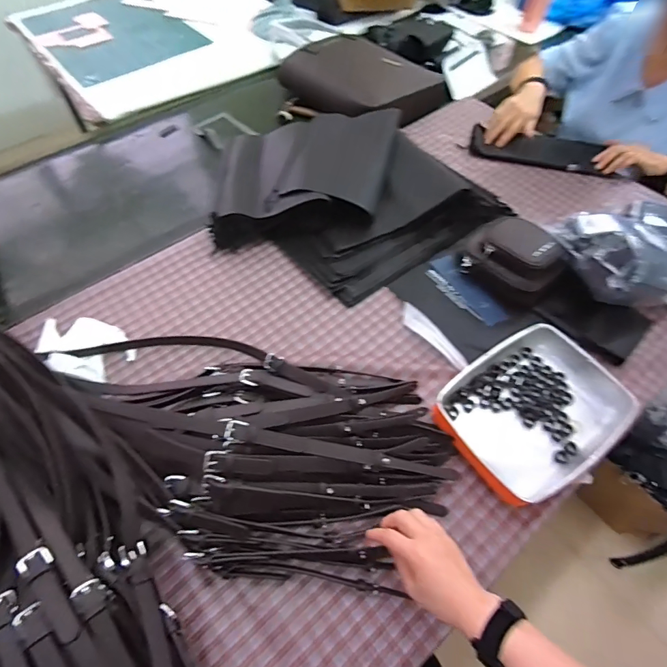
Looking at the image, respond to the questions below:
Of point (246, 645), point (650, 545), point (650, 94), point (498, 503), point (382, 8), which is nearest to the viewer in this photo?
point (246, 645)

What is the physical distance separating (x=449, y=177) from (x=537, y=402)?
48.4cm

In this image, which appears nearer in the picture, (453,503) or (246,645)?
(246,645)

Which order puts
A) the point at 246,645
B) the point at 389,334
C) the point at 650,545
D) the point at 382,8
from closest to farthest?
the point at 246,645, the point at 389,334, the point at 650,545, the point at 382,8

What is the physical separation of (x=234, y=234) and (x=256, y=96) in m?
0.596

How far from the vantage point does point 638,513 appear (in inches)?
41.88

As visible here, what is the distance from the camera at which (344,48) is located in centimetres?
112.7

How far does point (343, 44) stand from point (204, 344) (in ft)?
3.103

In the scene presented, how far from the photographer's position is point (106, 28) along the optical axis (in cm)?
130.2

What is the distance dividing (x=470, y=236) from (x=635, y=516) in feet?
2.900

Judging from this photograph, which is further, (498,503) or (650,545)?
(650,545)

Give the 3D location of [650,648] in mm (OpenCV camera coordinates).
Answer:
(819, 818, 1073)

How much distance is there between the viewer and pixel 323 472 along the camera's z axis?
0.556 m

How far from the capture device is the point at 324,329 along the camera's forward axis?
734 mm

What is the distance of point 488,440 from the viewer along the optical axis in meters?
0.625

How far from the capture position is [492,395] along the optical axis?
657 millimetres

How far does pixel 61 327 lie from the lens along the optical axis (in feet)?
2.303

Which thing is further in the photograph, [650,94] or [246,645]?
[650,94]

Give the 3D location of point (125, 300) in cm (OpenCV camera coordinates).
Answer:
(-39.4, -6.3, 74.8)

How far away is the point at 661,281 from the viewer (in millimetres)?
752

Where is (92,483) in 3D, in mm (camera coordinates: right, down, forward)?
(-322, 200, 520)

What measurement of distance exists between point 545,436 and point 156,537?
587 mm

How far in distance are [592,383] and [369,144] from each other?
637mm
